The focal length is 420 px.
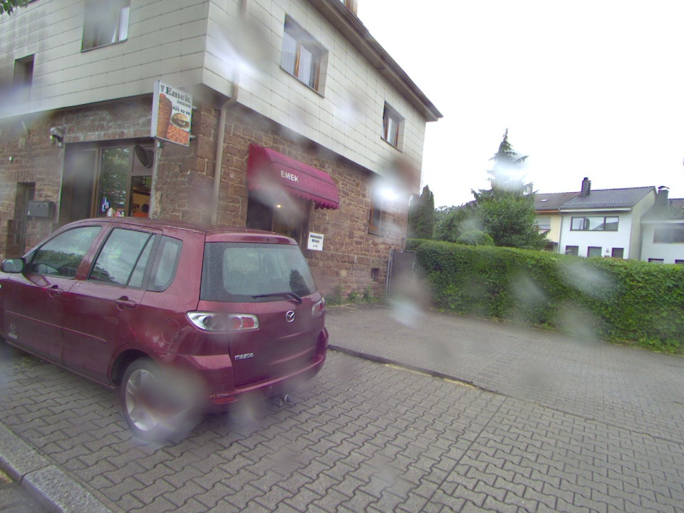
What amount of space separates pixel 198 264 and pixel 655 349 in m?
11.1

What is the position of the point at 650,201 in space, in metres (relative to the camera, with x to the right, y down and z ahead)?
(29.15, -4.96, 38.22)

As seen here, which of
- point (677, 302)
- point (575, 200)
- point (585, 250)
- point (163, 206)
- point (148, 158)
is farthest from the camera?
point (575, 200)

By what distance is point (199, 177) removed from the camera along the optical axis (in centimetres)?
769

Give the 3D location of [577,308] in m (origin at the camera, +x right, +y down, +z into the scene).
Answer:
(6.32, 1.32, 10.89)

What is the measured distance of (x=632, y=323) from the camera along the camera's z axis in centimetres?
1020

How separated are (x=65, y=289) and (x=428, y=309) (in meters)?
10.6

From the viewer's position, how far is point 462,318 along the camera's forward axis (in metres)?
11.8

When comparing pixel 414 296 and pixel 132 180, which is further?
pixel 414 296

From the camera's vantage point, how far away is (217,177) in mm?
7892

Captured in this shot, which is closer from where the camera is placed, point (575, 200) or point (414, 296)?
point (414, 296)

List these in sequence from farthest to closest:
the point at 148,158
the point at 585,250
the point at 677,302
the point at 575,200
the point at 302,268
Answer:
the point at 575,200 → the point at 585,250 → the point at 677,302 → the point at 148,158 → the point at 302,268

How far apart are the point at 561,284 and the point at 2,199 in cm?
1491

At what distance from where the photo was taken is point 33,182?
422 inches

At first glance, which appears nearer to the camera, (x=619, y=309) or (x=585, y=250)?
(x=619, y=309)

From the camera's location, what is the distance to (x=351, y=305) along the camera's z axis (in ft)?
38.4

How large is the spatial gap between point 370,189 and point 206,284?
10368 mm

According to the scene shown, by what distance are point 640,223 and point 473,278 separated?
33.6 meters

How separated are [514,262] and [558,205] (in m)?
33.2

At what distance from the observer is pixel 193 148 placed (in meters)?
7.63

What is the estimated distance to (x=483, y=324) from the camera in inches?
432

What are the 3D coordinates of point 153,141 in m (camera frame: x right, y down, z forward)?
(-3.69, -2.17, 8.60)

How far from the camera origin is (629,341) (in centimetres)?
1011
